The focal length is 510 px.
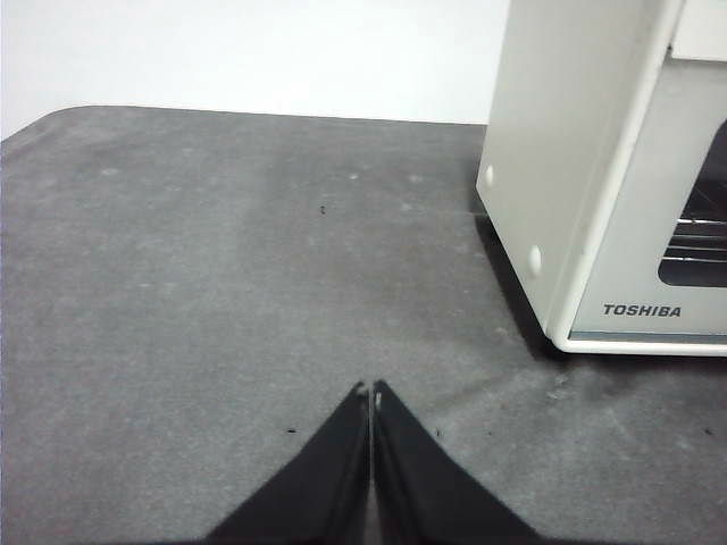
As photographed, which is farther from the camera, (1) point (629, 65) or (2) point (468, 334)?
(2) point (468, 334)

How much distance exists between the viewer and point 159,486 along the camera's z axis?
0.224m

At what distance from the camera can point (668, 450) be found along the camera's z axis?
0.844 feet

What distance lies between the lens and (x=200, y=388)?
0.272 metres

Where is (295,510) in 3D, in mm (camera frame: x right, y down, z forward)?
(-11, 33, 72)

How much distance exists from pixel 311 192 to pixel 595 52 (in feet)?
0.994

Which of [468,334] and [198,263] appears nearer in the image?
[468,334]

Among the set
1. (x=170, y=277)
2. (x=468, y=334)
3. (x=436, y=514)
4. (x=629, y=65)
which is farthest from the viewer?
(x=170, y=277)

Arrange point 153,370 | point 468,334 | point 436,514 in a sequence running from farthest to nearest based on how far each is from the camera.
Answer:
point 468,334
point 153,370
point 436,514

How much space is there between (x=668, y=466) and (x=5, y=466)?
0.305 m

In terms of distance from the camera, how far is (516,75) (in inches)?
13.30

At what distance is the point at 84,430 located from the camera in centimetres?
24.6

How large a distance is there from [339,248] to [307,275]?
4.5 centimetres

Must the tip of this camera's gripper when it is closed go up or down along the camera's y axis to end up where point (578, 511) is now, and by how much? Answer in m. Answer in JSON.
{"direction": "down", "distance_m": 0.075}

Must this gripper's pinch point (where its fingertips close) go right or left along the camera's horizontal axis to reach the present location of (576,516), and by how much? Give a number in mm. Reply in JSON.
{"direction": "right", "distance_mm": 87}

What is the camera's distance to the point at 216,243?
1.310 ft

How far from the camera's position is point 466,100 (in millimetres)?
681

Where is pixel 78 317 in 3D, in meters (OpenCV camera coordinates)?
(-0.178, 0.027, 0.315)

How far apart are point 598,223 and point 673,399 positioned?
0.408ft

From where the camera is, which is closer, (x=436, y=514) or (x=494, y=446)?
(x=436, y=514)

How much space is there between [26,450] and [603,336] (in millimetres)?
287

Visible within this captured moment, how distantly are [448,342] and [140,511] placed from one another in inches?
7.25

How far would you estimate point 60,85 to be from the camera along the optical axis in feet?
2.181

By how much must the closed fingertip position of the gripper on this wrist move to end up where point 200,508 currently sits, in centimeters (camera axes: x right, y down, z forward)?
(-7.3, 6.9, 9.4)

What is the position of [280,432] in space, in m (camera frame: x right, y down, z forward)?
(-0.045, 0.078, 0.252)

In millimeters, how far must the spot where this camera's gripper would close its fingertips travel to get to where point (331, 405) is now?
152

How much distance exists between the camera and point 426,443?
3.55 inches
